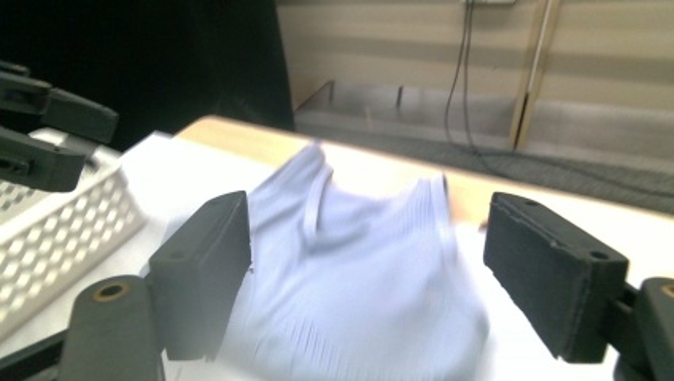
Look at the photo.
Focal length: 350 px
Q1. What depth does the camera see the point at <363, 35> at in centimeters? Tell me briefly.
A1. About 139.2 centimeters.

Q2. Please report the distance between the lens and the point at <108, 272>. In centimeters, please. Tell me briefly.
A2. Somewhere near 36.2 centimeters.

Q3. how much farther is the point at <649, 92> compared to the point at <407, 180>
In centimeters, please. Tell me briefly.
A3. The gap is 63.5 centimeters.

